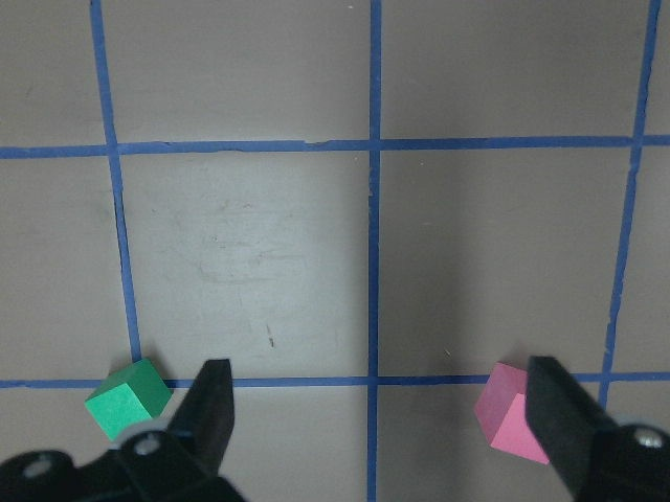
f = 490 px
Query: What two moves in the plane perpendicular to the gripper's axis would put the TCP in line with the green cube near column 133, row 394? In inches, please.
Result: You'd move 8.3 in to the left and 6.1 in down.
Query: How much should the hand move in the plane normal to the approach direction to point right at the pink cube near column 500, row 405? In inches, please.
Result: Aligning the claw with the pink cube near column 500, row 405 in the end effector's frame takes 5.1 in to the right and 6.6 in down.
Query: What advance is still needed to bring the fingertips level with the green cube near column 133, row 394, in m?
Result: 0.262 m or so.
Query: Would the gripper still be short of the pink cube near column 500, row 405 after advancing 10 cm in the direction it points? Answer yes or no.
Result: Yes
